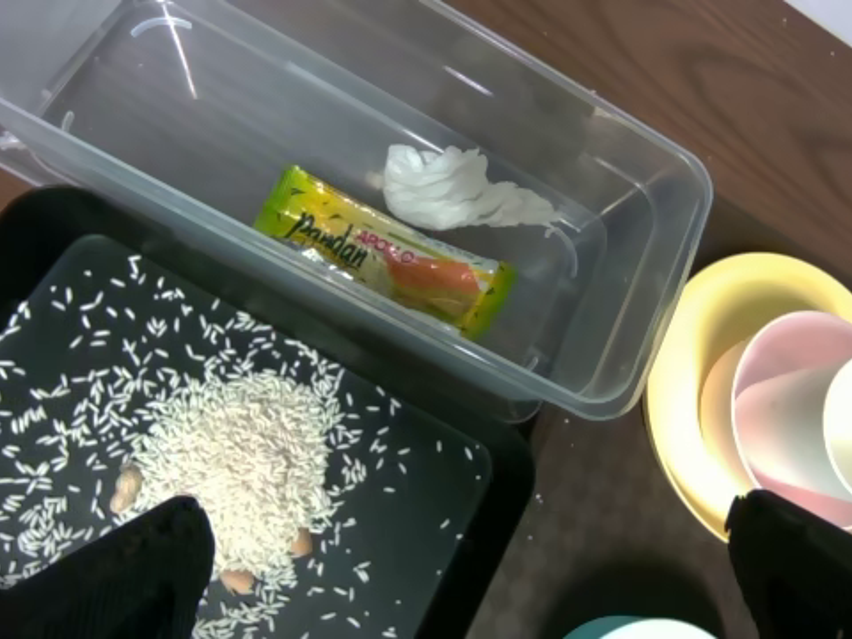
[request] Need to know: does aligning with the white tissue seen at column 439, row 194 require a leftward move of the jaws?
[reply] yes
[request] Is the shallow black tray seen at column 54, row 215 further left than the gripper is?
[reply] yes
[request] Where does the yellow plate seen at column 751, row 286 sit laterally compared with the fingertips? Roughly is fine.
[reply] right by 182mm
[request] Robot self-check: advance 100mm in gripper direction; still short of the yellow-green snack wrapper seen at column 435, row 277?
[reply] yes
[request] is it lined up with the yellow-green snack wrapper seen at column 435, row 277 within 30mm or not
[reply] no
